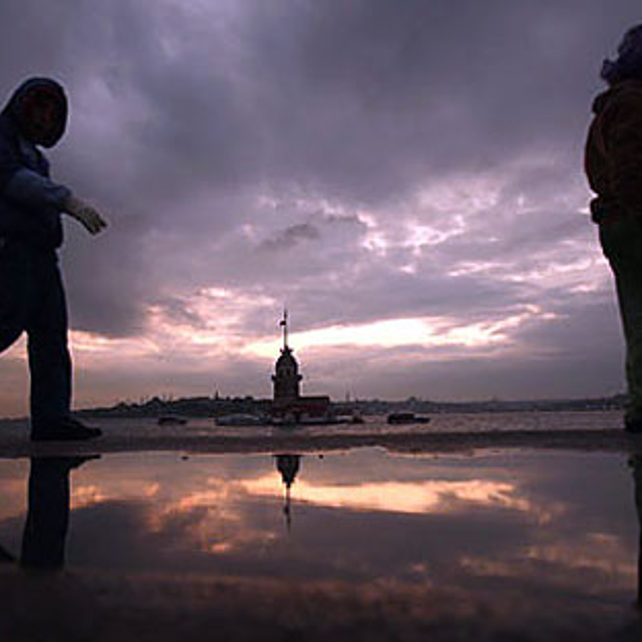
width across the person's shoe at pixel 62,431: 9 cm
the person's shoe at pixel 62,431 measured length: 31 cm
